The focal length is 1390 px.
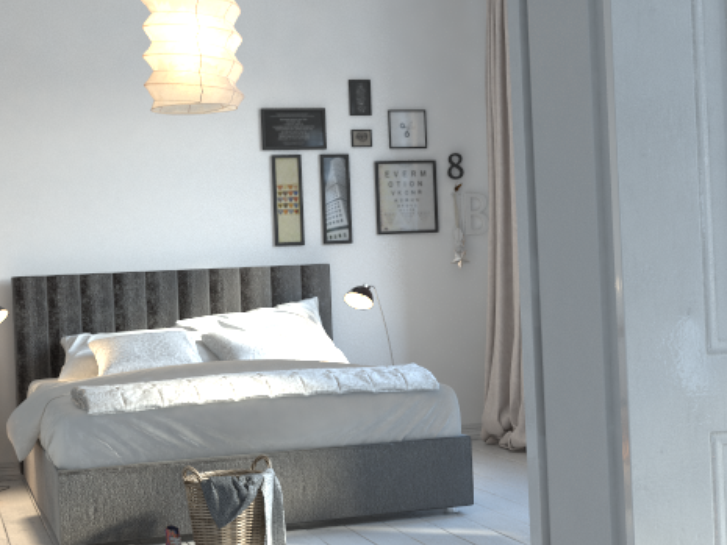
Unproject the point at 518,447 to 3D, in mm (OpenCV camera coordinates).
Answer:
(824, 931, 7373)

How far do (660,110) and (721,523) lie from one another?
0.61m

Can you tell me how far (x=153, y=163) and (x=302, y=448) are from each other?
8.35ft

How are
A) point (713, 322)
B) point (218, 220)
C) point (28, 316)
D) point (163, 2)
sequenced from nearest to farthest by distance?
point (713, 322) < point (163, 2) < point (28, 316) < point (218, 220)

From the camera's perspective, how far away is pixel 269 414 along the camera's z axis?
5382mm

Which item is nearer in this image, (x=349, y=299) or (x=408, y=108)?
(x=349, y=299)

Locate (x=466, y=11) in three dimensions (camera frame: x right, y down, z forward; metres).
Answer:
(0.60, -1.51, 8.01)

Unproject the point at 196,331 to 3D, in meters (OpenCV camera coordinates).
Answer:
(-0.85, 0.30, 7.07)

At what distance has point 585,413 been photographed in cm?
214

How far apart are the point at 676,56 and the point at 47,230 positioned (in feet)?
18.7

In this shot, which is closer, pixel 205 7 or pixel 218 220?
pixel 205 7

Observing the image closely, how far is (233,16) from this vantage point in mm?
4697

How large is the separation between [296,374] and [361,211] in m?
2.35

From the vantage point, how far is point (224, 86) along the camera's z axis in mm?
4604

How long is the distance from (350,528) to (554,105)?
3.52 metres

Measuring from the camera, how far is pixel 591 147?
6.81ft

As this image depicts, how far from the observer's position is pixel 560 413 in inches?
87.5

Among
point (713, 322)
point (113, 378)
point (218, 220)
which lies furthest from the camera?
point (218, 220)

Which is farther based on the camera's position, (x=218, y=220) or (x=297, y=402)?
(x=218, y=220)

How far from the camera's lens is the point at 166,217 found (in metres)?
7.49

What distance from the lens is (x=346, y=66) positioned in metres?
7.79

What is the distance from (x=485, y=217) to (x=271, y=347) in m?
1.80

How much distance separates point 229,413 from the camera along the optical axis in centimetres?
535
